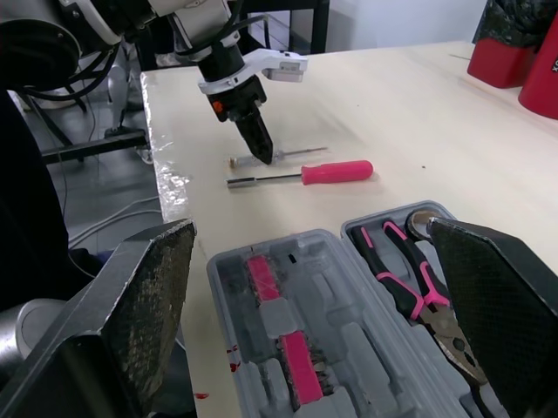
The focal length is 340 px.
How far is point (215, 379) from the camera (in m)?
0.237
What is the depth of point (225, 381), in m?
0.236
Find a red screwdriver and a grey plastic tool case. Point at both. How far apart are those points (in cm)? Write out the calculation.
Red screwdriver: pixel (353, 170), depth ≈ 38.7 cm
Grey plastic tool case: pixel (388, 370), depth ≈ 23.4 cm
Gap in the image plane ≈ 15.7 cm
Depth gap = 38.7 − 23.4 = 15.3 cm
Total distance = √(gap in the image plane² + depth gap²) = √(15.7² + 15.3²) = 21.9 cm
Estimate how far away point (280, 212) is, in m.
0.363
